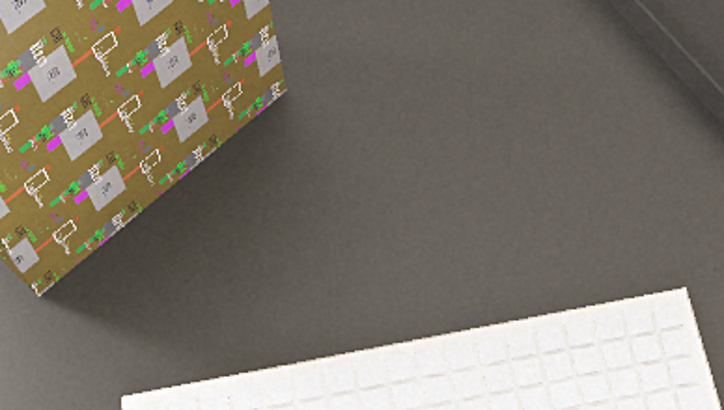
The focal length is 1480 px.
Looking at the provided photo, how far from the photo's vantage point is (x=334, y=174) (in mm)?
991

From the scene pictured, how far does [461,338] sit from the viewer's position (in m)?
0.921

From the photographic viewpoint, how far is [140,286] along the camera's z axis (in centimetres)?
96.3

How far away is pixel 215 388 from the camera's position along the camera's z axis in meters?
0.915

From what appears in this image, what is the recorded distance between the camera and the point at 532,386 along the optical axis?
2.968 ft

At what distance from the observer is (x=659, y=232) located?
3.152 feet

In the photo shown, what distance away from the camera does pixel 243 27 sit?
3.019 feet

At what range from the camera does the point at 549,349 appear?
0.911 meters
